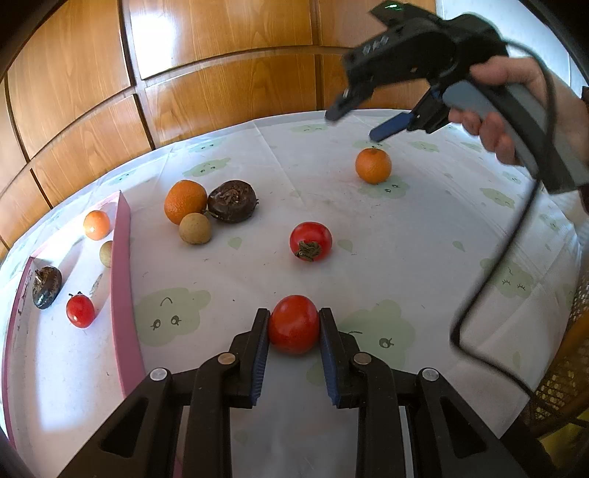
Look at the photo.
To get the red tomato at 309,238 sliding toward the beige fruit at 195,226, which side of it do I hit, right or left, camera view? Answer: right
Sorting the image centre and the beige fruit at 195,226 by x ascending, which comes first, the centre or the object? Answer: the object
